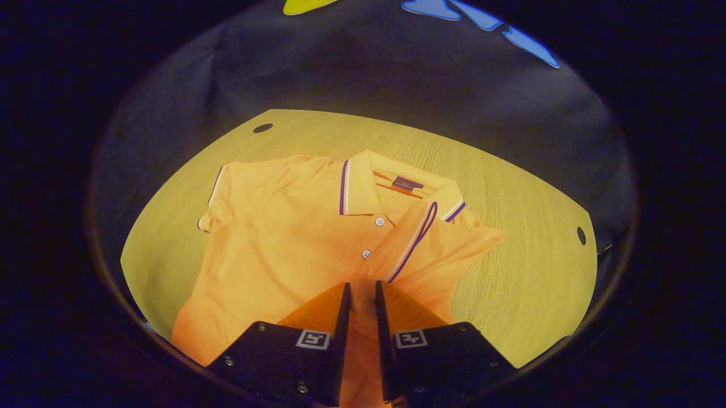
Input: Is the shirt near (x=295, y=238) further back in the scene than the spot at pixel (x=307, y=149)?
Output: no
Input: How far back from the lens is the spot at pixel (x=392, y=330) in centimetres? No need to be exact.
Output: 7cm
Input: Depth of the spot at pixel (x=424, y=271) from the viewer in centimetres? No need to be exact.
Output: 16cm
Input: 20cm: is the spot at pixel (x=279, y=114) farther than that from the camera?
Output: yes
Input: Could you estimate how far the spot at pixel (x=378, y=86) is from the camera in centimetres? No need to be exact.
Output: 32cm
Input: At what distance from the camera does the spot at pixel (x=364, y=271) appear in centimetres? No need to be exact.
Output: 16cm
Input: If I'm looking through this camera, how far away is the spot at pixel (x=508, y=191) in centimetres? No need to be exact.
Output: 25cm
